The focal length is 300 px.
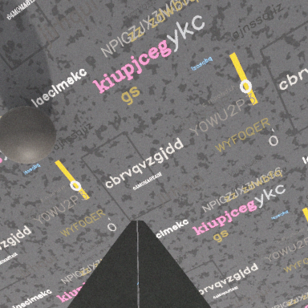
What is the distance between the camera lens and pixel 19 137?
0.655ft

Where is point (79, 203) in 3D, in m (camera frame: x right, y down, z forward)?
(-0.068, 0.045, 0.273)

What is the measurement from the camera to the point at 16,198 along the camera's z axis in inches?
10.48

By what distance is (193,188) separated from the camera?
10.85 inches

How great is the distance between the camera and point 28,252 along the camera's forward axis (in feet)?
0.958

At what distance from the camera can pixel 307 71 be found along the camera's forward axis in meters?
0.240

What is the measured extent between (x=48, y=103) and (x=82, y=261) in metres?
0.164

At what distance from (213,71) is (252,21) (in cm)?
4.2

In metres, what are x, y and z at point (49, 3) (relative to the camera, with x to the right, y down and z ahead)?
(-0.072, -0.104, 0.205)

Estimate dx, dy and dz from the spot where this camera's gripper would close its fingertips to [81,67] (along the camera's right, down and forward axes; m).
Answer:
(-0.046, -0.106, 0.060)

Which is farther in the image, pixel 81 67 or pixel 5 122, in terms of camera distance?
pixel 81 67

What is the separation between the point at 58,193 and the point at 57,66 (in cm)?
11.1

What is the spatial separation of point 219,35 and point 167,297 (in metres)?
0.187

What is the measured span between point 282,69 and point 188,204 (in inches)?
5.46

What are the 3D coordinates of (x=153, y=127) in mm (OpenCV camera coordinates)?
(0, -22, 248)

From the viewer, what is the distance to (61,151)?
251 mm

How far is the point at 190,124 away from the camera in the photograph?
0.250 metres

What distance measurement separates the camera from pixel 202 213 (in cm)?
28.8

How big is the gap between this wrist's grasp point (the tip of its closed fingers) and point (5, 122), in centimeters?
11.8

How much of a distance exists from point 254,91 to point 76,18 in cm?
14.5

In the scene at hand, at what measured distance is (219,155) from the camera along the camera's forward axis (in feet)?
0.865
